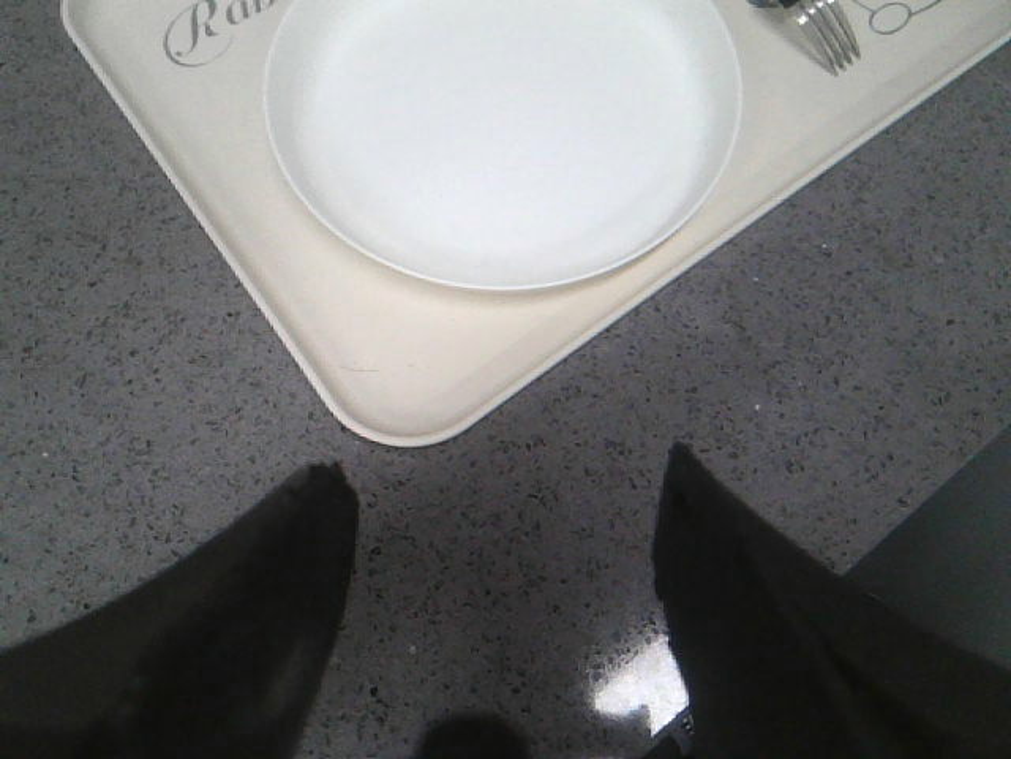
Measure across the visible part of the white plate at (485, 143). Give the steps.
Real size ≈ 17.6 cm
Opposite edges: (272, 144), (732, 144)
Size in pixels = 732 − 272 = 460 px
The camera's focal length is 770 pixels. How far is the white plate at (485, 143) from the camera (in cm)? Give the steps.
Depth = focal length × real size ÷ size in pixels = 770 × 17.6 ÷ 460 = 29.5 cm
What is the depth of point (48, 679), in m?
0.065
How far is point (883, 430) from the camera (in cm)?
27.1
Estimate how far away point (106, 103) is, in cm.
32.5
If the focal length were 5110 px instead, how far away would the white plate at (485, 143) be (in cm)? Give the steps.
Depth = focal length × real size ÷ size in pixels = 5110 × 17.6 ÷ 460 = 195.5 cm
